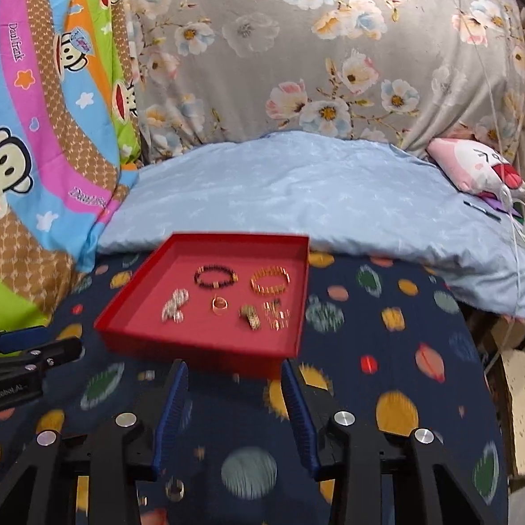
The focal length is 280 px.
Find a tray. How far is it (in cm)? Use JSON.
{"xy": [233, 249], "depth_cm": 46.3}
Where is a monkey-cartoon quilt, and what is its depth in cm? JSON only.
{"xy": [21, 151], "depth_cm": 42.9}
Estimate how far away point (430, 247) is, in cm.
39.8
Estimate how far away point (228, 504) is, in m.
0.19
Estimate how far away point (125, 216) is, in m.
0.59
